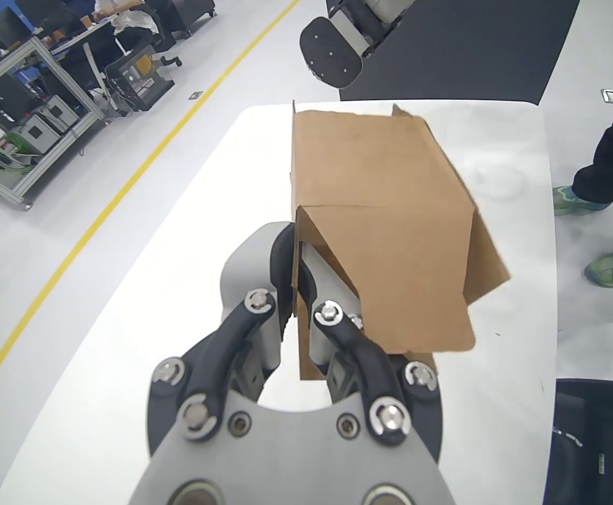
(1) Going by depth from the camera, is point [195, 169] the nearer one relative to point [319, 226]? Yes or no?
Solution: no
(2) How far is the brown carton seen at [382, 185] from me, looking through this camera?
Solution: 5 inches
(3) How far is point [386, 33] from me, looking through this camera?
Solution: 9 inches
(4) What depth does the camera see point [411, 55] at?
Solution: 33 inches
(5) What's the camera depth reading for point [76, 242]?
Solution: 62 inches
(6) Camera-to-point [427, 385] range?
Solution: 3 inches
